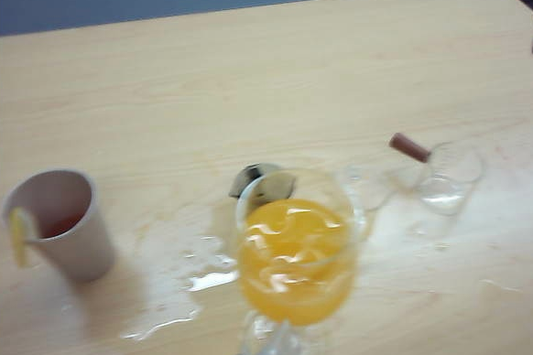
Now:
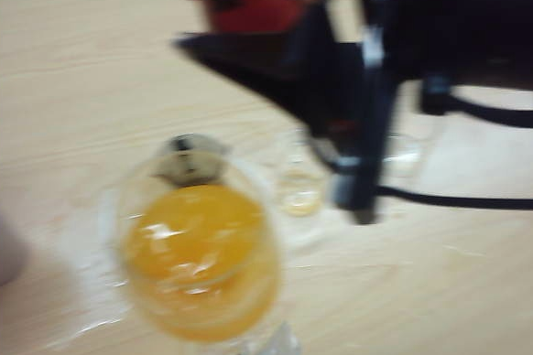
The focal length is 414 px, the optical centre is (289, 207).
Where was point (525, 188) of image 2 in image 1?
out of view
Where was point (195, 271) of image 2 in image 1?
[290, 261]
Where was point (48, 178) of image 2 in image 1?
[135, 194]
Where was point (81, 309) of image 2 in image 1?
[159, 306]
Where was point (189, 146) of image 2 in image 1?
[260, 173]
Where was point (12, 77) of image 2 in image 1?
[108, 107]
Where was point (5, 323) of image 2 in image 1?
[95, 313]
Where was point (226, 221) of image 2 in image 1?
[313, 228]
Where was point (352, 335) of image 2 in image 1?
[397, 351]
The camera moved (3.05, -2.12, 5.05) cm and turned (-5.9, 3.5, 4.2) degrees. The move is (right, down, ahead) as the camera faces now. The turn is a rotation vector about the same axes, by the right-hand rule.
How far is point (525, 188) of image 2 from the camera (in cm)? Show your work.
In image 1: out of view, so can't triangulate
Estimated depth ~ 43.1 cm
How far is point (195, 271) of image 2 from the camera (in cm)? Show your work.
In image 1: (290, 261)
Lens distortion: small
Corrected for the turn = (290, 261) rotated by (5.9, -3.5, -4.2) degrees = (267, 219)
Disparity in x = 267 - 195 = 72 px
Pixels from centre = 267 - 289 = -22 px
Depth = (focal length * move right - pixels from centre * move ahead) / disparity = (414 * 3.05 - (-22) * 5.05) / 72 = (1262.7 - (-111.1)) / 72 = 1373.8 / 72 = 19.1 cm
